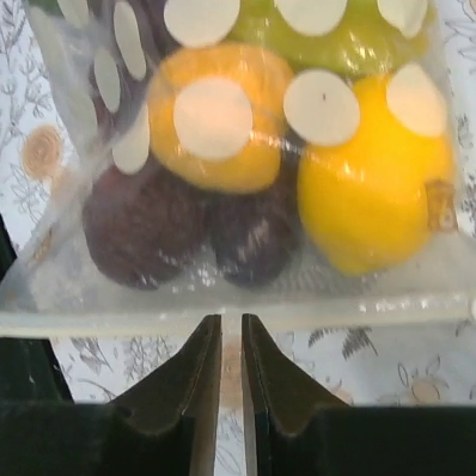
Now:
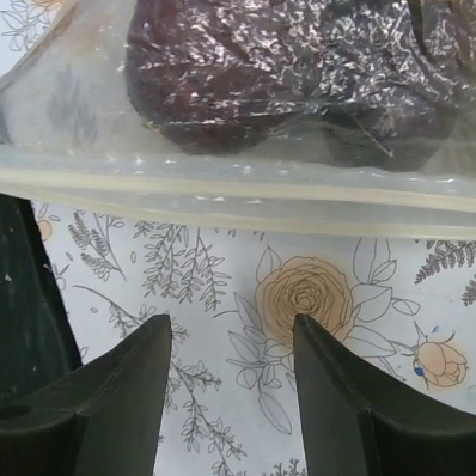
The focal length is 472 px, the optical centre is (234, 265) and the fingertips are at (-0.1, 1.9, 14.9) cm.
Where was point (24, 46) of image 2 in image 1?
[28, 209]
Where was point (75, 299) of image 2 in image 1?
[79, 390]
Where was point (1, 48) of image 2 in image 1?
[13, 212]
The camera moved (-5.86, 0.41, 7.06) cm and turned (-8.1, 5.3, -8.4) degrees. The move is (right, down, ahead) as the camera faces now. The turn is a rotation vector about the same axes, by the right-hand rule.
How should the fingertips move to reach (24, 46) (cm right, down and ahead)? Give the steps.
In image 1: (28, 209)
Lens distortion: small
Corrected for the turn = (28, 209) rotated by (8.1, -5.3, 8.4) degrees = (-18, 100)
Disparity in y = 100 - 46 = 54 px
Pixels from centre = 100 - 265 = -165 px
Depth = (focal length * move down - pixels from centre * move ahead) / disparity = (472 * 0.41 - (-165) * 7.06) / 54 = (193.52 - (-1164.9)) / 54 = 1358.42 / 54 = 25.2 cm
Right of the camera ~ -11.4 cm
Down from the camera ~ -11.9 cm
Offset = (right, down, depth) - fingertips = (-11.4, -11.9, 25.2) - (-0.1, 1.9, 14.9) = (-11.3, -13.8, 10.3) cm
Would the fingertips close on that exact spot? no
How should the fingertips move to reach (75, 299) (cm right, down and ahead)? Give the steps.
In image 1: (79, 390)
Lens distortion: small
Corrected for the turn = (79, 390) rotated by (8.1, -5.3, 8.4) degrees = (21, 297)
Disparity in x = 21 - 75 = -54 px
Pixels from centre = 21 - 234 = -213 px
Depth = (focal length * move right - pixels from centre * move ahead) / disparity = (472 * (-5.86) - (-213) * 7.06) / (-54) = (-2765.92 - (-1503.78)) / (-54) = -1262.14 / (-54) = 23.4 cm
Right of the camera = (x - centre x) * depth / focal length = (75 - 234) * 23.4 / 472 = -7.9 cm
Down from the camera = (y - centre y) * depth / focal length = (299 - 265) * 23.4 / 472 = 1.7 cm
Offset = (right, down, depth) - fingertips = (-7.9, 1.7, 23.4) - (-0.1, 1.9, 14.9) = (-7.8, -0.2, 8.5) cm
Would the fingertips close on that exact spot? no
